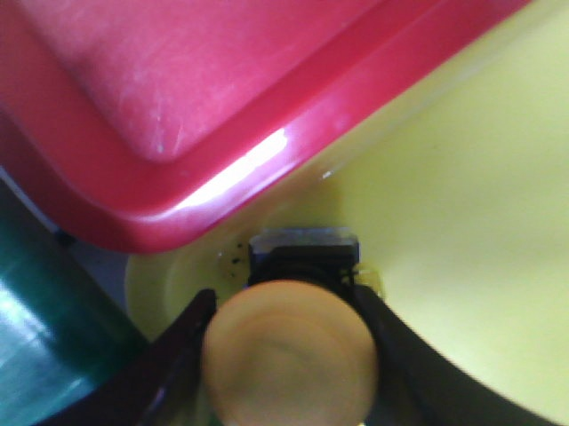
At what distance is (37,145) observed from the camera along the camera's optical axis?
126mm

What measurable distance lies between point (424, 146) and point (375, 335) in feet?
0.270

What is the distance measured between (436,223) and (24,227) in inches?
5.01

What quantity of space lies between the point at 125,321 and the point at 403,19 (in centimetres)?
10.9

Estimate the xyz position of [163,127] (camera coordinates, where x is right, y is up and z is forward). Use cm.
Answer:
(-4.1, 2.6, 15.3)

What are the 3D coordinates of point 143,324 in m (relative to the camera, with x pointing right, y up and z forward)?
(-0.043, -0.037, 0.135)

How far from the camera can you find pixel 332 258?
0.131 m

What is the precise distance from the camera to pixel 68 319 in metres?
0.102

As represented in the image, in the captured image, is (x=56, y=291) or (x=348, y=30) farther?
(x=348, y=30)

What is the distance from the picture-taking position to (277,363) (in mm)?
88

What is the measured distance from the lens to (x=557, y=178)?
15.1cm

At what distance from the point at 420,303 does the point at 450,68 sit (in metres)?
0.084

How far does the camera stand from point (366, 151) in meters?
0.152

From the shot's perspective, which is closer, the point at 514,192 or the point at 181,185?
the point at 181,185

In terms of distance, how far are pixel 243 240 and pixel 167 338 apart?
7.7cm

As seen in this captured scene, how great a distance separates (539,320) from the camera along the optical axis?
163mm

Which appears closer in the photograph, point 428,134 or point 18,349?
point 18,349

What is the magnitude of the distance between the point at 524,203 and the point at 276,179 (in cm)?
9.1

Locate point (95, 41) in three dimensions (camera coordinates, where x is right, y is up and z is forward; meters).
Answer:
(-0.063, 0.054, 0.148)

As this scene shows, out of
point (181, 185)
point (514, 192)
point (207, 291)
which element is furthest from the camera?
point (514, 192)

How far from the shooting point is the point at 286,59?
0.146 m

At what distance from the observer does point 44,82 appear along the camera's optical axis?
0.459ft

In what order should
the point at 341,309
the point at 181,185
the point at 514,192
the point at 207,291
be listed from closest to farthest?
the point at 341,309 < the point at 207,291 < the point at 181,185 < the point at 514,192
